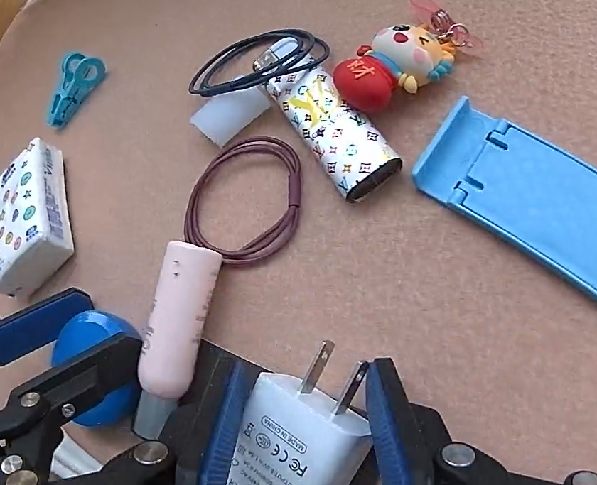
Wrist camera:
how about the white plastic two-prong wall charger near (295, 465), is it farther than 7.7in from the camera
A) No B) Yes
A) No
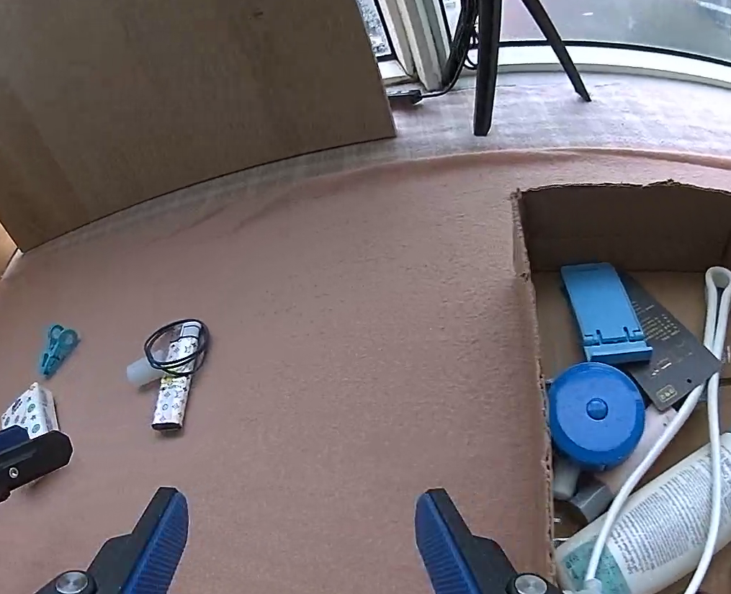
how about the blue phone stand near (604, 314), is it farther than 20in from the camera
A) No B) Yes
A) No
